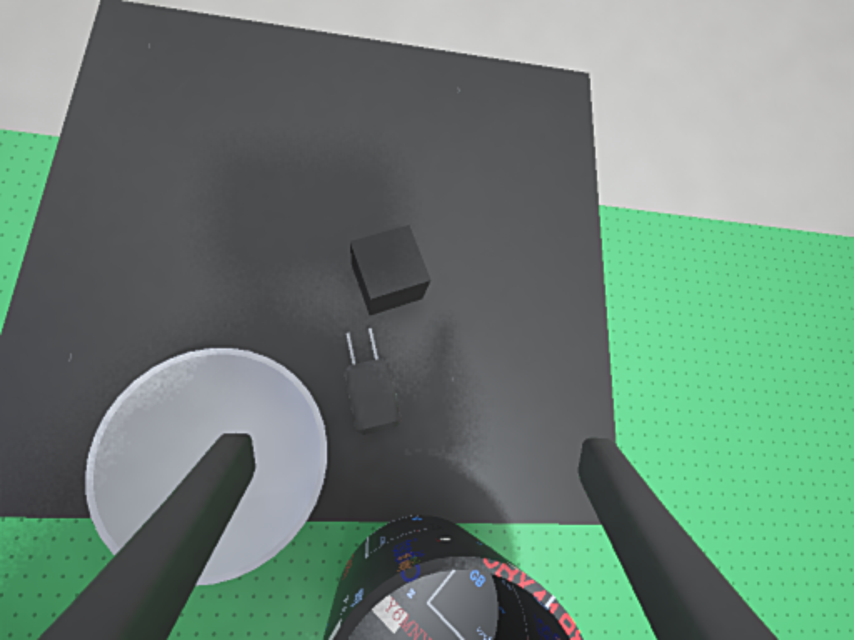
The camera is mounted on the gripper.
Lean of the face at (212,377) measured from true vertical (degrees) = 39
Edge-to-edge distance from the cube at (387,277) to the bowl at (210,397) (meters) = 0.05
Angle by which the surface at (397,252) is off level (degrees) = 0
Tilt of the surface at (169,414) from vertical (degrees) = 48
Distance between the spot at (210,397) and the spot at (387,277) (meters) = 0.11
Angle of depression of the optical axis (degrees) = 73
